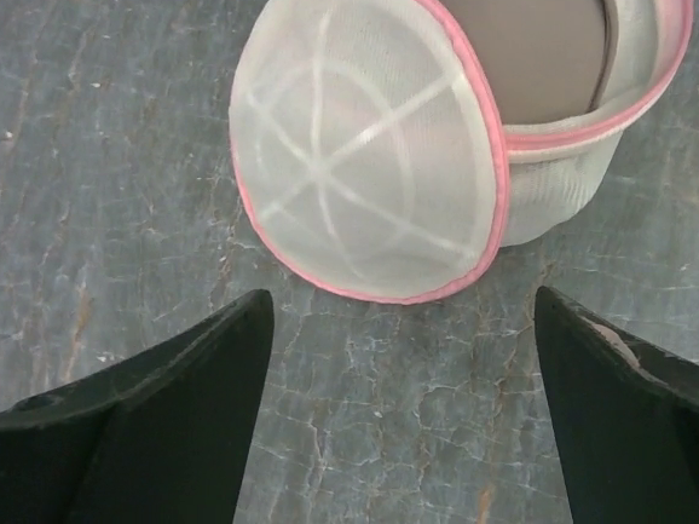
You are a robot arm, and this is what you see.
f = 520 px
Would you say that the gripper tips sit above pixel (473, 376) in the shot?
Yes.
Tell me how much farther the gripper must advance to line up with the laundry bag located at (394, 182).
6.1 centimetres.
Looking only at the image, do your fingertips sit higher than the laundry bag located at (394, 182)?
No.
